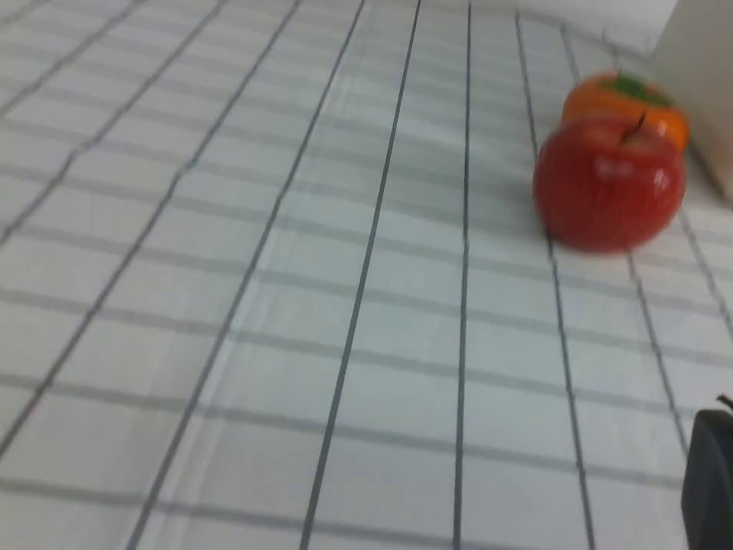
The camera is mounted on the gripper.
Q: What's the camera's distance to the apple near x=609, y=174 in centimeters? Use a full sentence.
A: The apple near x=609, y=174 is at a depth of 34 cm.
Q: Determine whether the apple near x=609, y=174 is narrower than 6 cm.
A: No.
